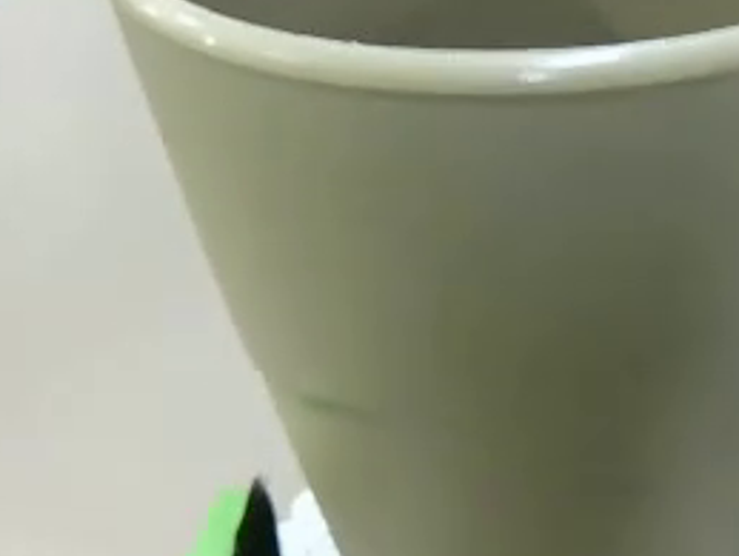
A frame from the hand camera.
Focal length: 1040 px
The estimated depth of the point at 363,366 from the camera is 0.094 metres.
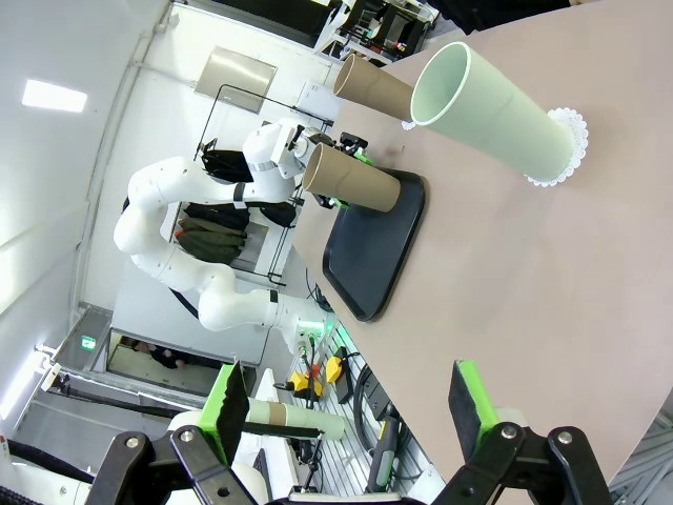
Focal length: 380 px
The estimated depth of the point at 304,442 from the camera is 1.022 metres.
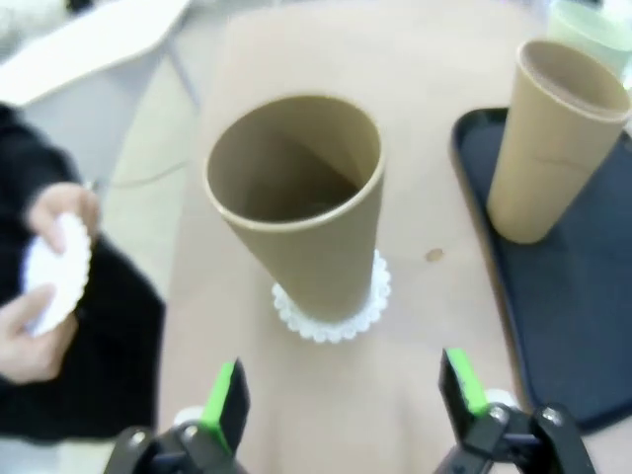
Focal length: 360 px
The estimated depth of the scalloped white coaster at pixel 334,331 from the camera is 0.276 metres.
